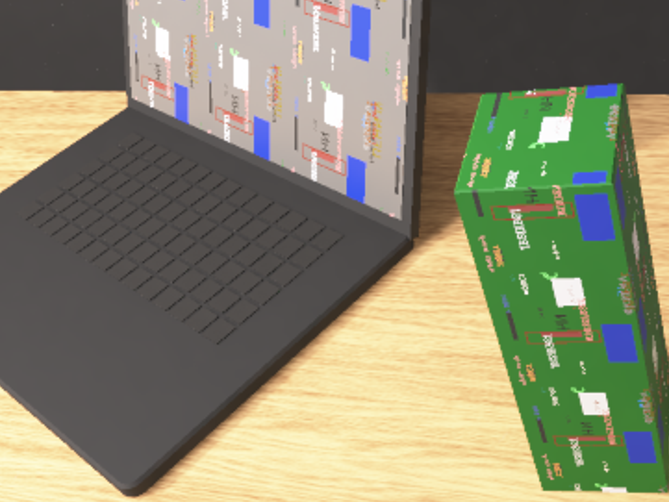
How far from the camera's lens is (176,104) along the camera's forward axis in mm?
892

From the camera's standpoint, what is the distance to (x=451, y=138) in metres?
0.804

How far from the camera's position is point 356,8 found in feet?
2.278

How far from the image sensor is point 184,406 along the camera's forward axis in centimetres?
66.5

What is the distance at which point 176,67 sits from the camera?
0.877 m

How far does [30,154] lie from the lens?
962 mm

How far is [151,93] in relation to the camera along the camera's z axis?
3.011 feet

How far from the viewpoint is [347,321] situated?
693 millimetres

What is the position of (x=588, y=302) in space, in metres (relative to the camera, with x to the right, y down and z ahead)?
(0.107, 0.022, 0.451)

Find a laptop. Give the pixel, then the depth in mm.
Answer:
(204, 169), 845 mm

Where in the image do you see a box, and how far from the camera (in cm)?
(571, 284), 44.6 cm
